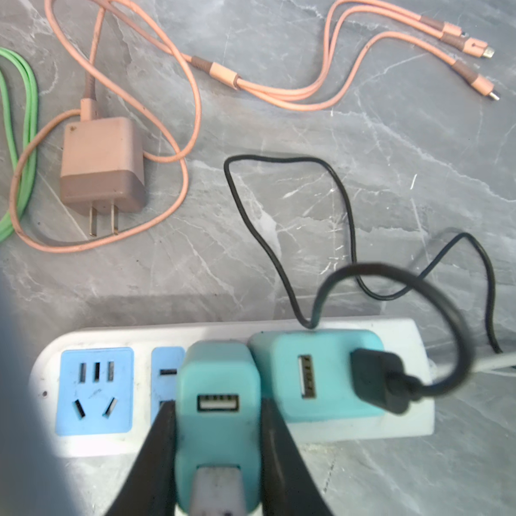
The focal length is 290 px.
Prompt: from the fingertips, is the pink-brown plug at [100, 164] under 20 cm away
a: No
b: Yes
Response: b

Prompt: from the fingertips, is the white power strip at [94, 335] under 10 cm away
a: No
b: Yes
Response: b

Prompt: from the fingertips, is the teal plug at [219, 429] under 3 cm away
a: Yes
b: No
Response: a

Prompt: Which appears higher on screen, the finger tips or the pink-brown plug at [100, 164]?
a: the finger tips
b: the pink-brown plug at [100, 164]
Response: b

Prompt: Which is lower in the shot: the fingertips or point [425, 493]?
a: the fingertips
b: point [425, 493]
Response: b

